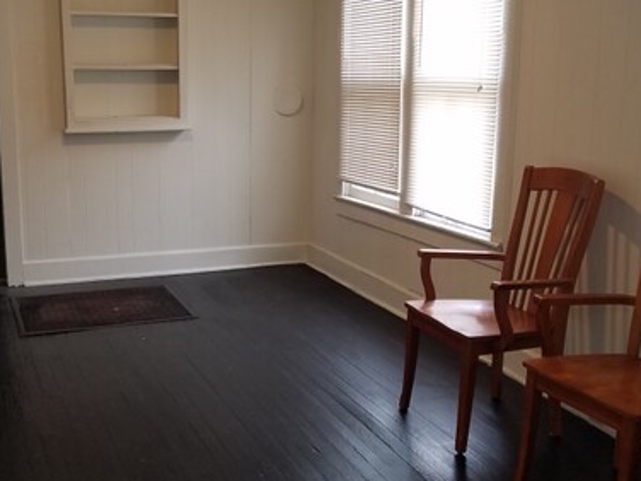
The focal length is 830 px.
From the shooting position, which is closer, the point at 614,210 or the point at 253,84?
the point at 614,210

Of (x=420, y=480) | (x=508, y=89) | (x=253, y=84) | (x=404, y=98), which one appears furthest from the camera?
(x=253, y=84)

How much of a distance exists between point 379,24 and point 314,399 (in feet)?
7.59

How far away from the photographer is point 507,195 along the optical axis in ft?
12.5

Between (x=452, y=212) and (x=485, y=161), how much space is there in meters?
0.37

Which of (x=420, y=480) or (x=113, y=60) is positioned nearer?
(x=420, y=480)

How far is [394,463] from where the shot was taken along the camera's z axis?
9.64 feet

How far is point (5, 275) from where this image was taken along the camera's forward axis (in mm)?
5301

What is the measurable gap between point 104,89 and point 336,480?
3300 millimetres

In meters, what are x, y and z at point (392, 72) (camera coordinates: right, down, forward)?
(0.40, -0.94, 4.67)

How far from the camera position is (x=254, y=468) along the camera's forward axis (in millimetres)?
2876

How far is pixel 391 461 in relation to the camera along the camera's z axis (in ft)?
9.69

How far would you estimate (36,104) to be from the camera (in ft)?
16.4

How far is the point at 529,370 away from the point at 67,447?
64.6 inches

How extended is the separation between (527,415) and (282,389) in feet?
3.92

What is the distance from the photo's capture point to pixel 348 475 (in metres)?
2.85

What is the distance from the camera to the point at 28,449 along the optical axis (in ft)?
9.66

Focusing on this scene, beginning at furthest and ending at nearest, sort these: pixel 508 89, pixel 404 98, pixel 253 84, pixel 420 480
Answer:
pixel 253 84 > pixel 404 98 > pixel 508 89 > pixel 420 480

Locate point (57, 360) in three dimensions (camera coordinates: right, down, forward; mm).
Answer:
(-1238, 565, 3846)

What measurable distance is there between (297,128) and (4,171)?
195 centimetres

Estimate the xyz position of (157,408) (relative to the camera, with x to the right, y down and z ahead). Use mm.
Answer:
(-661, 681, 3343)

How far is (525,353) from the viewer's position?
12.4 ft
